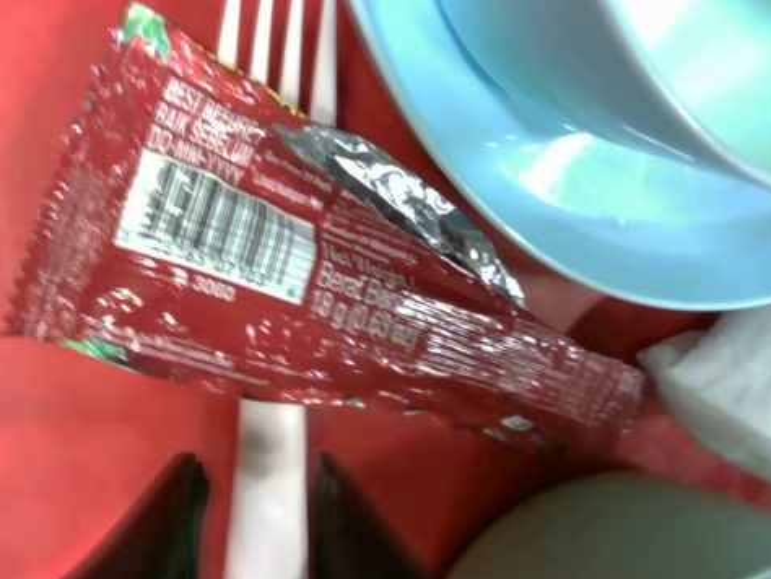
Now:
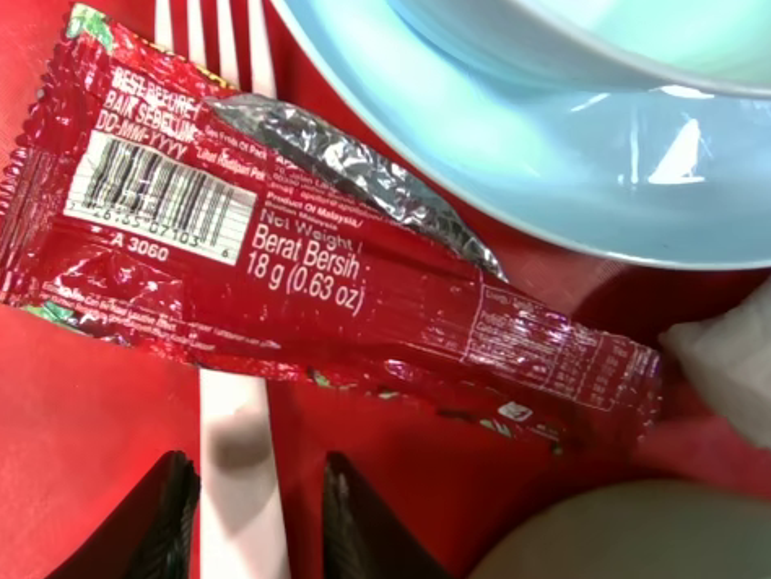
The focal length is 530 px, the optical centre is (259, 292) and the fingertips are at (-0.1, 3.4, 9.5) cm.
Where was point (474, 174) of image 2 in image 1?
[505, 202]
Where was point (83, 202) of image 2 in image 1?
[140, 233]
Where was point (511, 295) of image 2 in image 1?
[539, 328]
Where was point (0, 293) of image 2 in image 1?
[39, 329]
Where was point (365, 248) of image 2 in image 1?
[417, 283]
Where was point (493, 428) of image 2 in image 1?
[493, 435]
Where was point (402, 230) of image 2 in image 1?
[448, 264]
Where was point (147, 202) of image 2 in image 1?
[210, 236]
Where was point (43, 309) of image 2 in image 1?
[86, 345]
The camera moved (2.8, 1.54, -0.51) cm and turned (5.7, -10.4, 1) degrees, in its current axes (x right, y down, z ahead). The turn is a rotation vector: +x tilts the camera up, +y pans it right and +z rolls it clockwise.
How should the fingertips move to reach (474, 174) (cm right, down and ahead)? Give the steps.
Same point in image 1: (505, 202)
Lens distortion: small
Without the rotation = (505, 202) rotated by (-5.7, 10.4, -1) degrees = (628, 243)
Shift in x = 628 - 474 = 154 px
Pixels from centre = 628 - 259 = 369 px
Depth = (focal length · move right - pixels from centre · move ahead) / shift = (530 · 2.8 - 369 · (-0.51)) / 154 = (1484 - (-188.19)) / 154 = 1672.19 / 154 = 10.9 cm
Right of the camera = (x - centre x) · depth / focal length = (474 - 259) · 10.9 / 530 = 4.4 cm
Down from the camera = (y - centre y) · depth / focal length = (174 - 292) · 10.9 / 530 = -2.4 cm
From the fingertips = (right, down, depth) - fingertips = (4.4, -2.4, 10.9) - (-0.1, 3.4, 9.5) = (4.5, -5.8, 1.4) cm
Is that point where the fingertips would close? no
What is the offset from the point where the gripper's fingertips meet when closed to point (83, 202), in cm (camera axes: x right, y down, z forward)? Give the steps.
Same point in image 1: (140, 233)
Lens distortion: small
Without the rotation = (140, 233) rotated by (-5.7, 10.4, -1) degrees = (238, 288)
Shift in x = 238 - 83 = 155 px
Pixels from centre = 238 - 259 = -21 px
Depth = (focal length · move right - pixels from centre · move ahead) / shift = (530 · 2.8 - (-21) · (-0.51)) / 155 = (1484 - 10.71) / 155 = 1473.29 / 155 = 9.5 cm
Right of the camera = (x - centre x) · depth / focal length = (83 - 259) · 9.5 / 530 = -3.2 cm
Down from the camera = (y - centre y) · depth / focal length = (202 - 292) · 9.5 / 530 = -1.6 cm
From the fingertips = (right, down, depth) - fingertips = (-3.2, -1.6, 9.5) - (-0.1, 3.4, 9.5) = (-3.1, -5.0, 0.0) cm
Is that point where the fingertips would close? no
